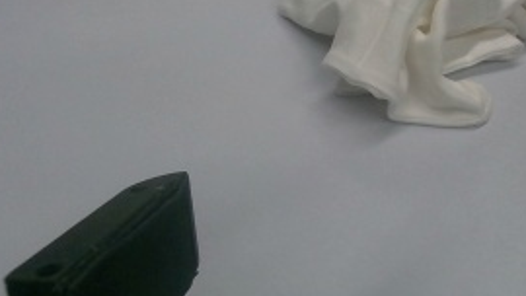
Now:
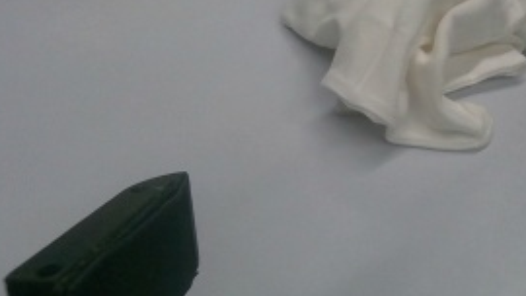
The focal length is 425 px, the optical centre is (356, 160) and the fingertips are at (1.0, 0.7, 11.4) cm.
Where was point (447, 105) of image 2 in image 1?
[446, 83]
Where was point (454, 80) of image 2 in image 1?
[452, 62]
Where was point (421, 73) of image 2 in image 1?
[420, 51]
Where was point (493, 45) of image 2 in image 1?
[487, 30]
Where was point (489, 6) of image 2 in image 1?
out of view
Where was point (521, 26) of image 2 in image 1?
[513, 10]
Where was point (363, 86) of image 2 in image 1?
[364, 63]
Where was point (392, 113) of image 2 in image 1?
[394, 88]
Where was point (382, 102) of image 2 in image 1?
[384, 77]
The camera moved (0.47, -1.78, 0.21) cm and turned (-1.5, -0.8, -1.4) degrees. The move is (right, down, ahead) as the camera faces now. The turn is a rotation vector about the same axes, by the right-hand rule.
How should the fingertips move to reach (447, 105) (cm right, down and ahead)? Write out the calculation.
In image 1: (446, 83)
Lens distortion: small
Without the rotation = (446, 83) rotated by (1.5, 0.8, 1.4) degrees = (455, 74)
Disparity in y = 74 - 105 = -31 px
Pixels from centre = 74 - 160 = -86 px
Depth = (focal length * move down - pixels from centre * move ahead) / disparity = (425 * (-1.78) - (-86) * 0.21) / (-31) = (-756.5 - (-18.06)) / (-31) = -738.44 / (-31) = 23.8 cm
Right of the camera = (x - centre x) * depth / focal length = (447 - 356) * 23.8 / 425 = 5.1 cm
Down from the camera = (y - centre y) * depth / focal length = (105 - 160) * 23.8 / 425 = -3.1 cm
Offset = (right, down, depth) - fingertips = (5.1, -3.1, 23.8) - (1.0, 0.7, 11.4) = (4.1, -3.8, 12.4) cm
Would the fingertips close on that exact spot? no
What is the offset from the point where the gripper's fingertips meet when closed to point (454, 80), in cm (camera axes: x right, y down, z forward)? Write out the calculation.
In image 1: (452, 62)
Lens distortion: small
Without the rotation = (452, 62) rotated by (1.5, 0.8, 1.4) degrees = (461, 52)
Disparity in y = 52 - 80 = -28 px
Pixels from centre = 52 - 160 = -108 px
Depth = (focal length * move down - pixels from centre * move ahead) / disparity = (425 * (-1.78) - (-108) * 0.21) / (-28) = (-756.5 - (-22.68)) / (-28) = -733.82 / (-28) = 26.2 cm
Right of the camera = (x - centre x) * depth / focal length = (454 - 356) * 26.2 / 425 = 6.0 cm
Down from the camera = (y - centre y) * depth / focal length = (80 - 160) * 26.2 / 425 = -4.9 cm
Offset = (right, down, depth) - fingertips = (6.0, -4.9, 26.2) - (1.0, 0.7, 11.4) = (5.0, -5.6, 14.8) cm
Would the fingertips close on that exact spot? no
